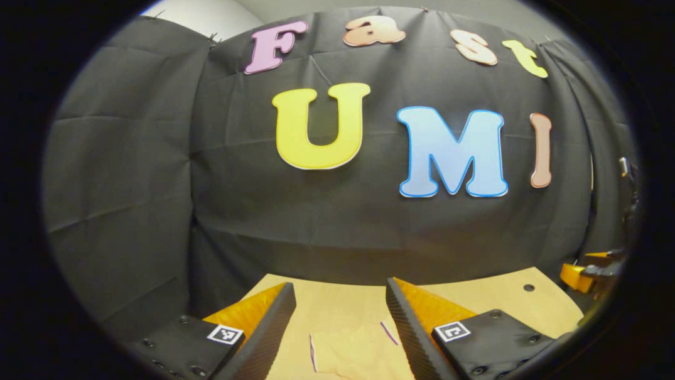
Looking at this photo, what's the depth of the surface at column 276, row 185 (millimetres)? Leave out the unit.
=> 709
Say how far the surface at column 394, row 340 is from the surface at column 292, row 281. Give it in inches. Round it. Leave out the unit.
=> 19
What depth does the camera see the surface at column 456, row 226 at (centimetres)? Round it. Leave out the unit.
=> 58
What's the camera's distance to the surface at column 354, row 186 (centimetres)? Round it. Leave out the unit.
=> 66
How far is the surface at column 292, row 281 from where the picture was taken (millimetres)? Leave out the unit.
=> 708
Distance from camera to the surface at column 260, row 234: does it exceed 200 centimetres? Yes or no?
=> No.
